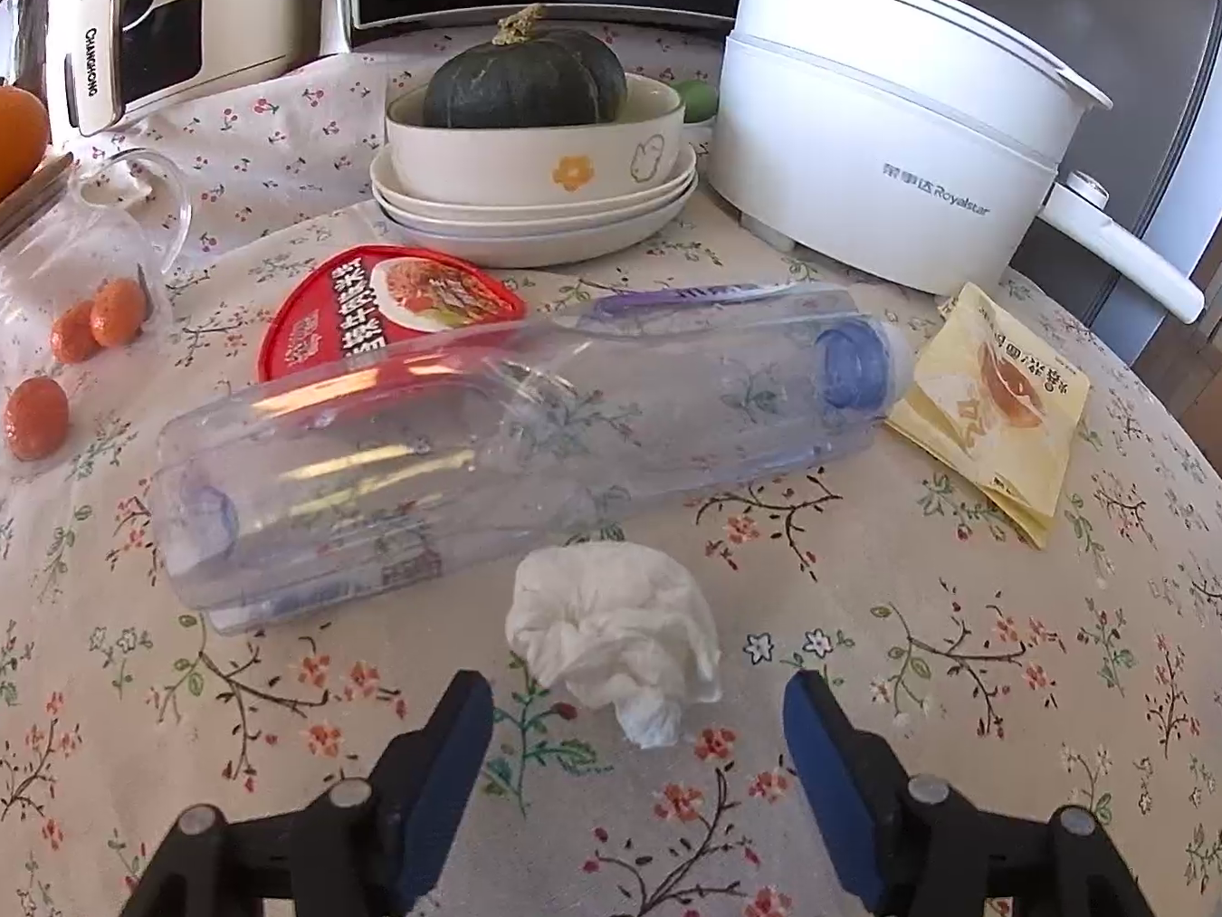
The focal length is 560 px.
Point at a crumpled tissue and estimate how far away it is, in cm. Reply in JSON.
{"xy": [615, 634], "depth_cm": 11.1}
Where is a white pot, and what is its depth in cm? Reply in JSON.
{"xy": [896, 127], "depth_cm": 18.9}
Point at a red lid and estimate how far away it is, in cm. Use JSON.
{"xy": [389, 308], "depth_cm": 17.3}
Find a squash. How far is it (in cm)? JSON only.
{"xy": [525, 77], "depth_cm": 17.5}
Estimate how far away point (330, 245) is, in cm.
24.8
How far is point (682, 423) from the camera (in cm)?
14.8
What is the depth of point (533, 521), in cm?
15.0
